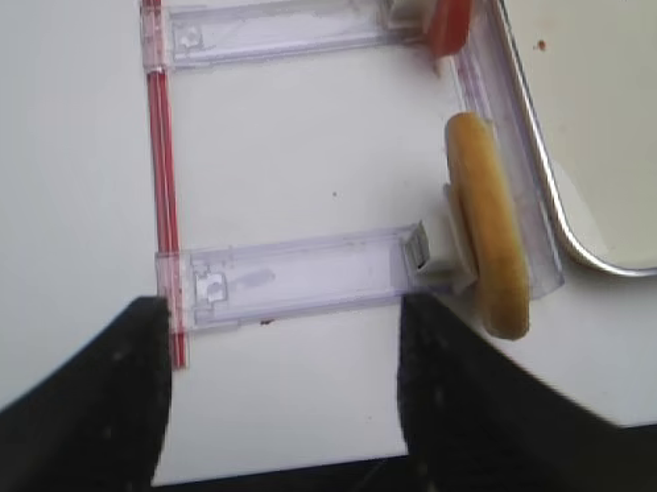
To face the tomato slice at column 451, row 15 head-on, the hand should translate 8.1 centimetres right and 3.6 centimetres up.
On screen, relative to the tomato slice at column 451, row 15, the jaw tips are lower.
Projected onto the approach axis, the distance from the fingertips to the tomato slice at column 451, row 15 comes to 21.0 centimetres.
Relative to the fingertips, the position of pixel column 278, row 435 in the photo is lower.
